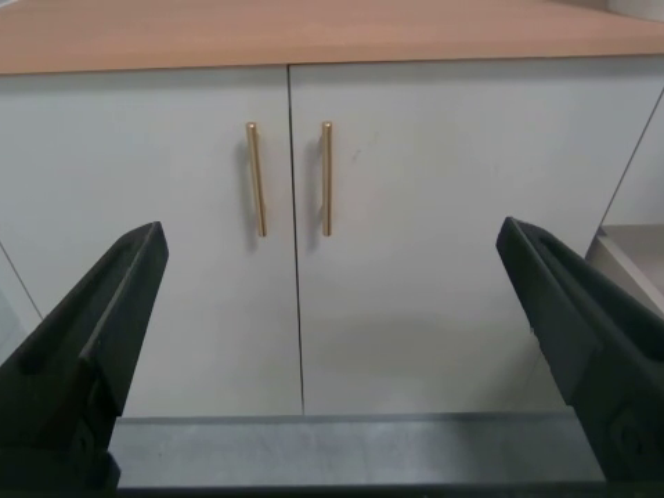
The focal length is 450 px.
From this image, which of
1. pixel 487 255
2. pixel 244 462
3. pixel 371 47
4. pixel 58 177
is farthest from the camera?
pixel 244 462

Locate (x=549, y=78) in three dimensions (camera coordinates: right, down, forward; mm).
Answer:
(228, -180, 487)

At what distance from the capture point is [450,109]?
50.2cm

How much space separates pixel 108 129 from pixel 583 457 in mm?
1028

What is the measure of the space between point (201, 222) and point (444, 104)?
12.77 inches

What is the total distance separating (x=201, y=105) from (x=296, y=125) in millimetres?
106

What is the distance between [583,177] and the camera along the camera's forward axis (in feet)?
1.85

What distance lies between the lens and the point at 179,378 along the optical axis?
0.77 metres

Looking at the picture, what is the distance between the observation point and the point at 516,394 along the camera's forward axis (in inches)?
33.40

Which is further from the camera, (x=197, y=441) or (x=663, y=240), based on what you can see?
(x=197, y=441)

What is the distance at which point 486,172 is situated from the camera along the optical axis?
1.812 ft

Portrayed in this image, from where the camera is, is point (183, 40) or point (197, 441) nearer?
point (183, 40)

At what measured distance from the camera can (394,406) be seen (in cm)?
86.0

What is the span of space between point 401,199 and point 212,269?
275mm

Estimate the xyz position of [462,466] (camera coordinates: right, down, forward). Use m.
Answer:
(0.258, 0.437, 0.901)

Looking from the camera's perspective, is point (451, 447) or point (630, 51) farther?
point (451, 447)

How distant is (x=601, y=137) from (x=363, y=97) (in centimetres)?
28.2

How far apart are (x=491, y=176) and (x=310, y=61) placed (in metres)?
0.26

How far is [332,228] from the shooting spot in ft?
1.94

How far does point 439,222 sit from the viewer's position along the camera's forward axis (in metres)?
0.59

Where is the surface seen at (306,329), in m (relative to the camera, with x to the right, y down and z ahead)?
(-0.043, 0.130, 0.710)

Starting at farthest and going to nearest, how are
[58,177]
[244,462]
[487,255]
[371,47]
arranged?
[244,462] → [487,255] → [58,177] → [371,47]

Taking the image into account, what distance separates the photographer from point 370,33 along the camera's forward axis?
1.608ft
